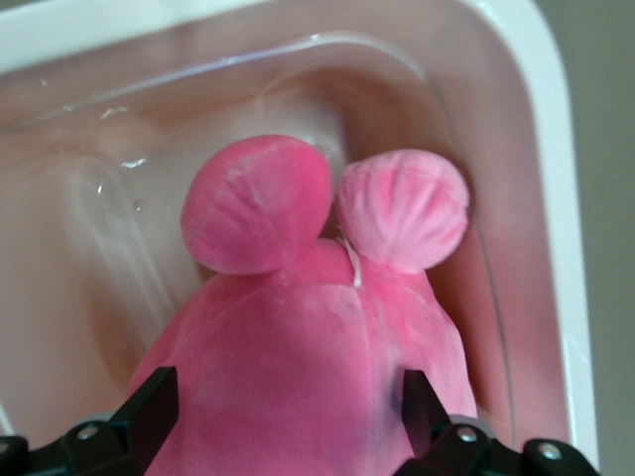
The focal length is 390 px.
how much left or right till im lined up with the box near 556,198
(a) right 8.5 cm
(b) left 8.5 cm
(a)
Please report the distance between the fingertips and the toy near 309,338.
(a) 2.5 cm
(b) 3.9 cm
(a)
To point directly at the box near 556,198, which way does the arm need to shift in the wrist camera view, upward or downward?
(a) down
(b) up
(b)
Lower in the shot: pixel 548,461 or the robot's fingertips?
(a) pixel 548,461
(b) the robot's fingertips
(a)
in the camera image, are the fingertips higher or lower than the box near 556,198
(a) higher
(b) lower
(b)
